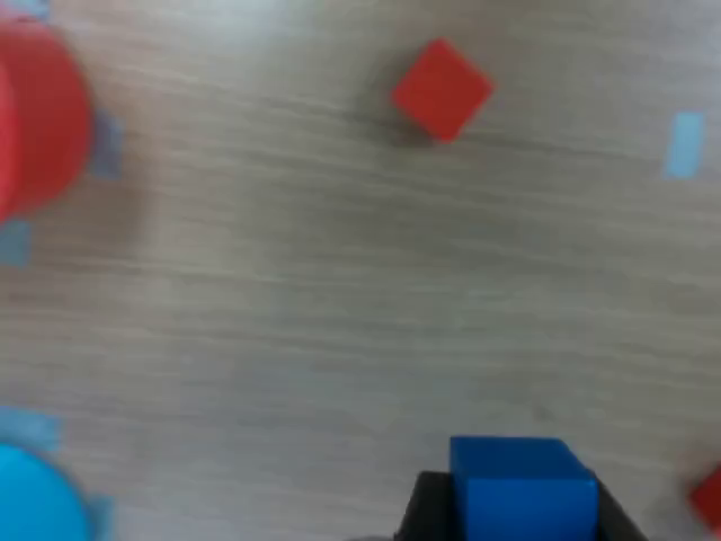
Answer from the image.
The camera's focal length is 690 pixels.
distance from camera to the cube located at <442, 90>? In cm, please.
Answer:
The cube located at <442, 90> sits about 22.8 cm away.
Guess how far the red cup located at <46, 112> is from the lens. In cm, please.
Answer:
Looks like 21.6 cm.
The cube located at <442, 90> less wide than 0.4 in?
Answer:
no
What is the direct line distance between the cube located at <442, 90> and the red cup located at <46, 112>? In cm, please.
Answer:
I get 12.6 cm.
